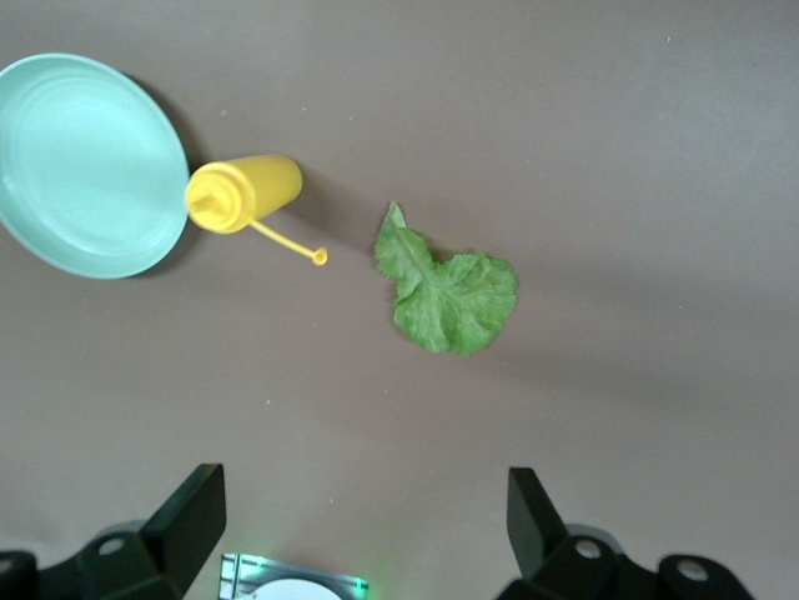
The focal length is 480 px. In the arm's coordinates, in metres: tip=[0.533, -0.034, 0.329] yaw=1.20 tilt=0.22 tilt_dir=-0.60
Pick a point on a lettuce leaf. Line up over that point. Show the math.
Lettuce leaf: at (445, 290)
Going straight down, the gripper lands at: (404, 256)
Error right in the image ≈ 0.039 m
Error up in the image ≈ -0.034 m
Image right, in the arm's axes = (cos(yaw), sin(yaw)) = (cos(1.20), sin(1.20)) = (0.362, 0.932)
Image up, in the arm's axes = (-sin(yaw), cos(yaw)) = (-0.932, 0.362)
Move = error right * image right + error up * image up = 0.039 * (0.362, 0.932) + (-0.034) * (-0.932, 0.362) = (0.046, 0.024) m
New position = tip + move = (0.533, -0.034) + (0.046, 0.024) = (0.579, -0.010) m
Length of the move = sqrt(0.046^2 + 0.024^2) = 0.052 m
Lined up before moving (within 0.02 m)? 0.052 >= 0.02, so no
